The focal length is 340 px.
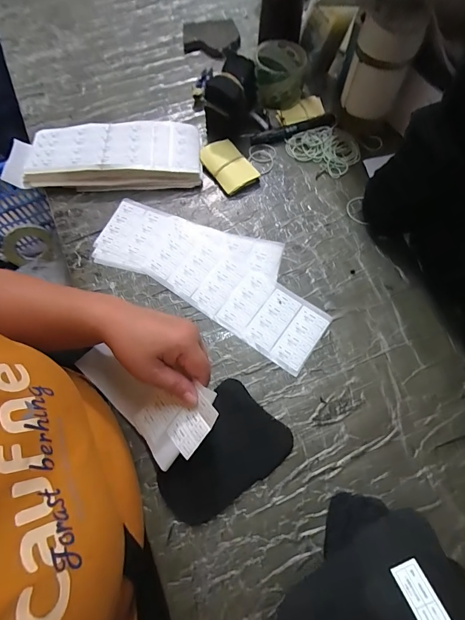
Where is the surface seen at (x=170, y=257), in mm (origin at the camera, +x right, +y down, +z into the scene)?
(-88, -74, 480)

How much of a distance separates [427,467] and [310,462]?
0.130 meters

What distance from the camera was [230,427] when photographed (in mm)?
388

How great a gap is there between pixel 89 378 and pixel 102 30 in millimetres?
688

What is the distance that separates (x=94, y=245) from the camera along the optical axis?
0.483 meters

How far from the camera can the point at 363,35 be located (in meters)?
0.460

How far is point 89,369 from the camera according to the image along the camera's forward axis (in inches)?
16.24

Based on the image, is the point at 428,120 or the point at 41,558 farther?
the point at 428,120

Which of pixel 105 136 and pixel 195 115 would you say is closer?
pixel 105 136

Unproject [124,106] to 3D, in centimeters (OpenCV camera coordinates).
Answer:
(-19.1, -36.0, 60.0)

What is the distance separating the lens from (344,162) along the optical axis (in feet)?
1.778

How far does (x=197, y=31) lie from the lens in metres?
0.651

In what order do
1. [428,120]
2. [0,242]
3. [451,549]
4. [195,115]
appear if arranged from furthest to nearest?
[0,242] > [195,115] > [428,120] > [451,549]

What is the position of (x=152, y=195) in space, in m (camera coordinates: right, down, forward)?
(-0.123, -0.176, 0.521)

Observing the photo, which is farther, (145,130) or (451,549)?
(145,130)

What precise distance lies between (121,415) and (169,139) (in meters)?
0.406

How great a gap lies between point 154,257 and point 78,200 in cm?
16.2

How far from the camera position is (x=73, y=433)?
27.9 centimetres

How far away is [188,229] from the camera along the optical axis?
0.500 metres

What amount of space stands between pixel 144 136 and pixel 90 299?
30.5cm

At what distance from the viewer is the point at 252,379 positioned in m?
0.417

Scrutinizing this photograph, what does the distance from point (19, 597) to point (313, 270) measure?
426 mm

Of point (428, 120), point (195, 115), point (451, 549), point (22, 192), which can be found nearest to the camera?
point (451, 549)
